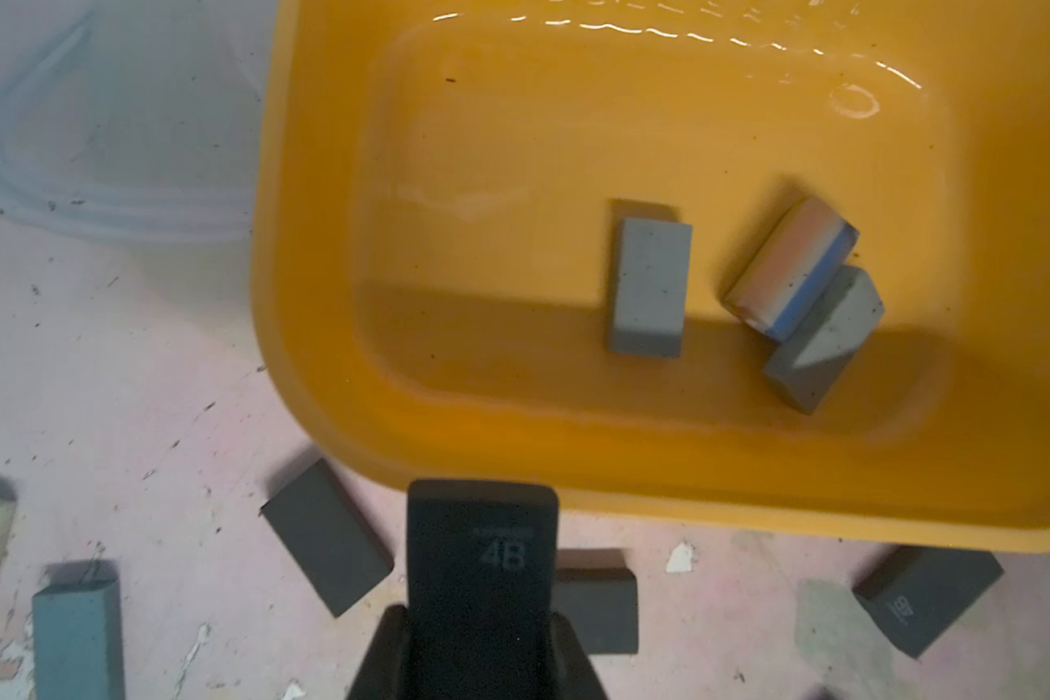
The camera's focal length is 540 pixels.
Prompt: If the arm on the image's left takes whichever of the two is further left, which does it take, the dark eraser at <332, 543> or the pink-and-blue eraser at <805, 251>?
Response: The dark eraser.

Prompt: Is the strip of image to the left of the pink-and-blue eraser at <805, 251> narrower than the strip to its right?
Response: No.

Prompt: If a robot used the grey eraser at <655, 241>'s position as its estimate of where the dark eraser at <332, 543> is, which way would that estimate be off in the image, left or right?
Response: Right.

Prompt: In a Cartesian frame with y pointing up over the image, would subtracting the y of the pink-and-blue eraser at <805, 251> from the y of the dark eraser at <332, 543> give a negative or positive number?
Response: Negative.

